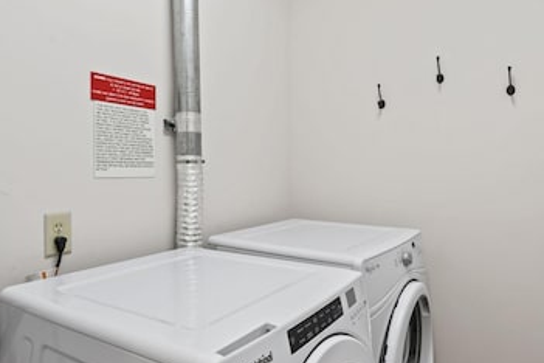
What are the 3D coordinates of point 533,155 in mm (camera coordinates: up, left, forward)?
(107, -1058, 1662)

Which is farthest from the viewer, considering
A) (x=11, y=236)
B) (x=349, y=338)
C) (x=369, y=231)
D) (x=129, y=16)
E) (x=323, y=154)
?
(x=323, y=154)

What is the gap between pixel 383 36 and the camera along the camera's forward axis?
199cm

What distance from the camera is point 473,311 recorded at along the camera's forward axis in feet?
5.95

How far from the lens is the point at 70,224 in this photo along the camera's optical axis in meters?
1.20

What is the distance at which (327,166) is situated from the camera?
85.6 inches

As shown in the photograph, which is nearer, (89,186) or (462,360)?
(89,186)

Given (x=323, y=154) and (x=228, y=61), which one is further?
(x=323, y=154)

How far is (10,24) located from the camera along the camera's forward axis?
105 cm

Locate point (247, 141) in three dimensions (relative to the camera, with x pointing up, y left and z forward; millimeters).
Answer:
(190, 117, 1938)

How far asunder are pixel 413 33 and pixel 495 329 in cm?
136

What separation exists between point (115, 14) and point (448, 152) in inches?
57.3

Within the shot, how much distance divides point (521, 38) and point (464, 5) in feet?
0.91

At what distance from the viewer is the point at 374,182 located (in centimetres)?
203

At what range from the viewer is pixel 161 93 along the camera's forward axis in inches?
57.9

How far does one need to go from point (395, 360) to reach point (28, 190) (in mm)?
1150

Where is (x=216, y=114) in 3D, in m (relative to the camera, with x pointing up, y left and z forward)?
(0.29, 0.24, 1.75)

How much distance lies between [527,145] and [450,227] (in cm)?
46

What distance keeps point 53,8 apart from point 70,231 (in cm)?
63

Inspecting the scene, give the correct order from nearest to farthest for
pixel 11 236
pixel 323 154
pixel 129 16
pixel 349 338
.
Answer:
1. pixel 349 338
2. pixel 11 236
3. pixel 129 16
4. pixel 323 154

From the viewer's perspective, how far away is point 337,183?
2.15 meters

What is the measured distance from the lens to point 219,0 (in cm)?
175
